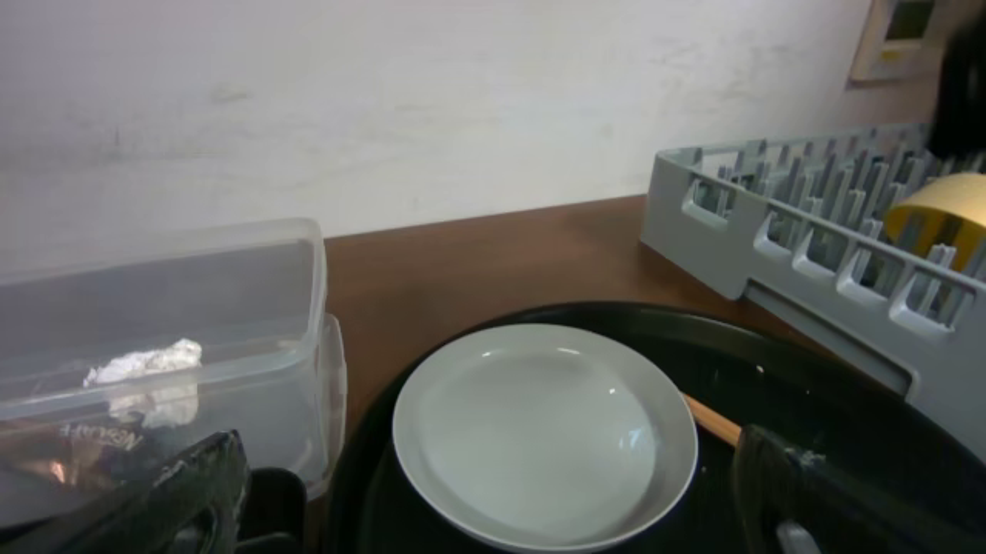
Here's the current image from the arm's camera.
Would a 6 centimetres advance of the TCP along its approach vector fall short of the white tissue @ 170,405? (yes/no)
yes
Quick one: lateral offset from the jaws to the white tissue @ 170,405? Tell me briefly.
About 14.8 centimetres to the left.
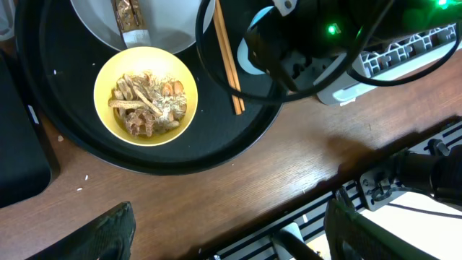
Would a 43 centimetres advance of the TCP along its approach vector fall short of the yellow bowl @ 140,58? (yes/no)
no
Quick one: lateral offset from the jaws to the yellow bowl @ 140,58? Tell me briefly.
About 11.6 centimetres to the left.
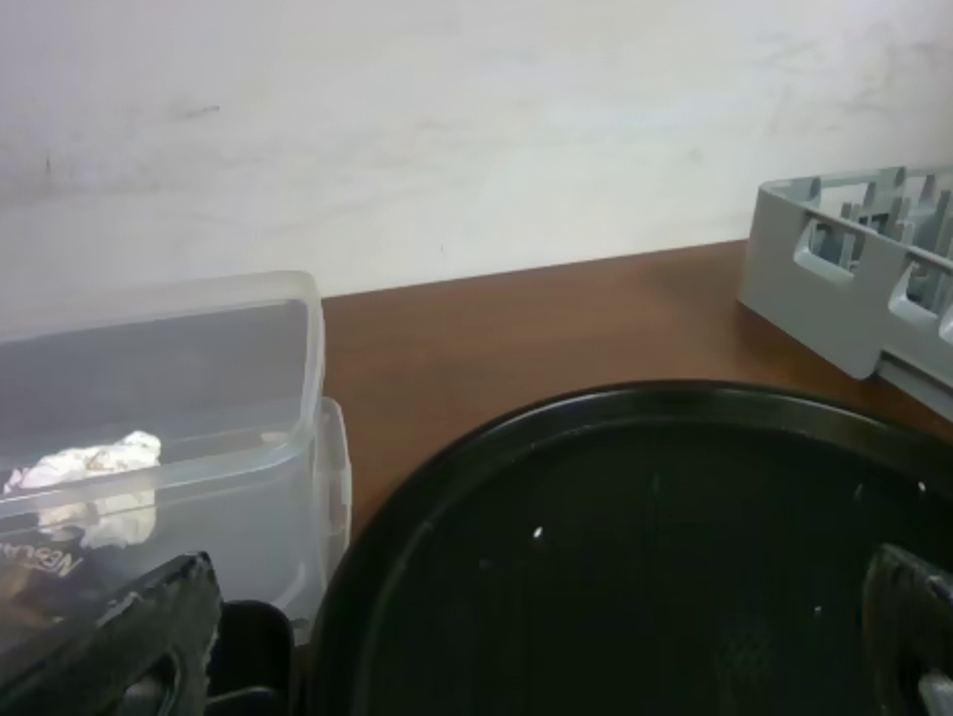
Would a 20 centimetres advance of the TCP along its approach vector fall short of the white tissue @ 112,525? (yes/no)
no
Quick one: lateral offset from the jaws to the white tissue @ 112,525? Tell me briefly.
About 15.1 centimetres to the left.
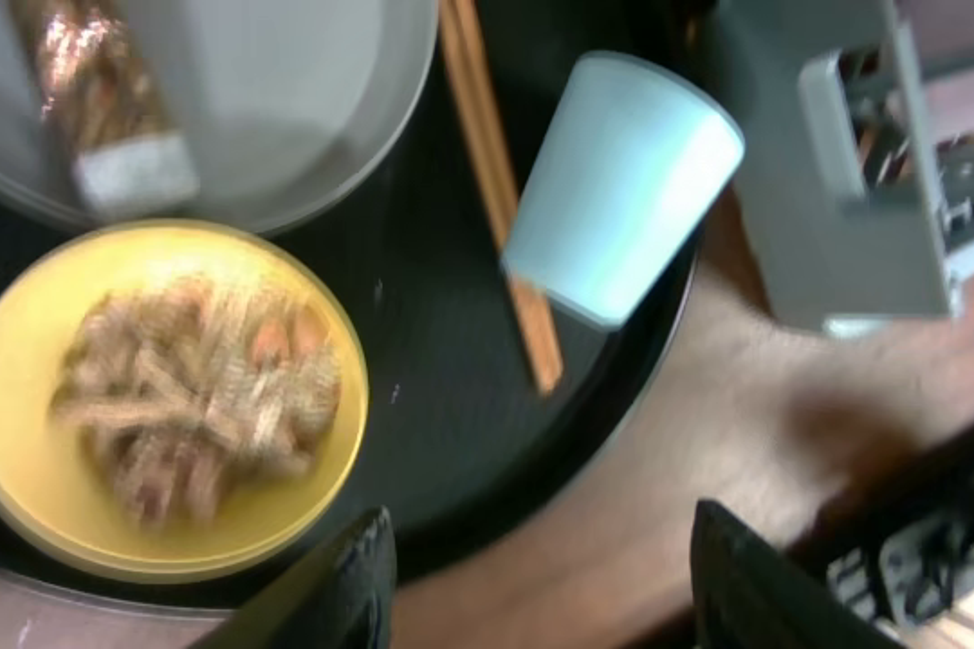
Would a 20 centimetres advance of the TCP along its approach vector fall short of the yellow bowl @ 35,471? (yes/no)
no
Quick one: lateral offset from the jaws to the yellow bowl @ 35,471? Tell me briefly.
About 17.2 centimetres to the left.
